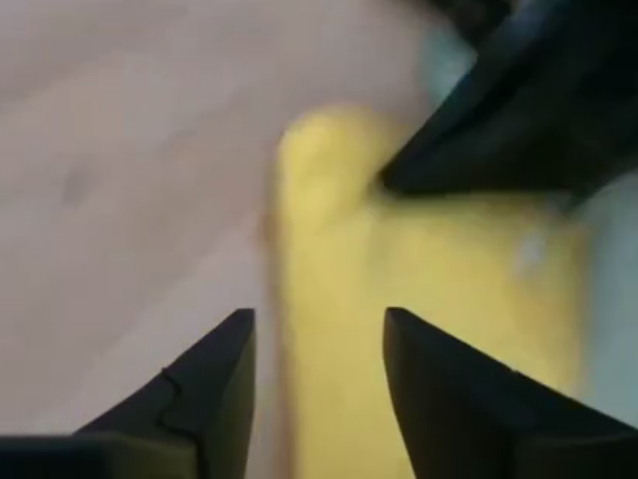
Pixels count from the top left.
Query: what depth is the spot at pixel 28,396 at
Result: About 14.3 cm
Query: in the picture how much farther away the spot at pixel 282,259 is than the spot at pixel 452,475
Result: About 12.1 cm
Query: Tell me the distance between the camera and the spot at pixel 448,120.
Result: About 20.4 cm
Query: What's the depth to the spot at pixel 264,206?
Result: About 21.6 cm
